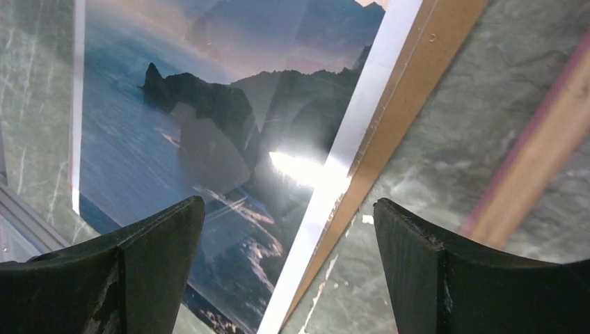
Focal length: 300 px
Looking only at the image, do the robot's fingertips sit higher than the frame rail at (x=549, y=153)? no
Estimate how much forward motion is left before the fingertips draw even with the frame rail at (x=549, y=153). 0.6 in
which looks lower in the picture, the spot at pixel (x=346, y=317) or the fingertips the spot at pixel (x=346, y=317)
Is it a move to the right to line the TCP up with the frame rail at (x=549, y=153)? yes
